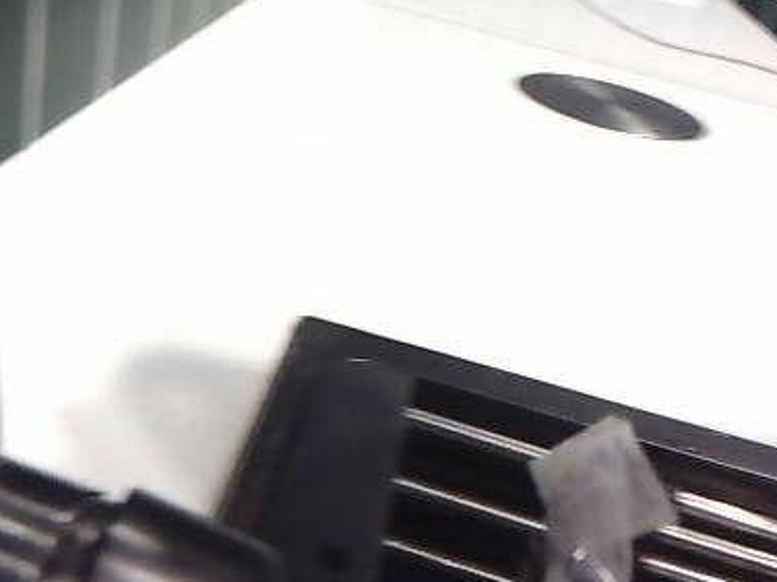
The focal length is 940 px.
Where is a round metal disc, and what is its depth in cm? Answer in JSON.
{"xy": [596, 102], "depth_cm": 84.9}
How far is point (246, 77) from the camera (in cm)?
72.4
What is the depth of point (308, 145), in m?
0.62
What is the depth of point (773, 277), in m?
0.55
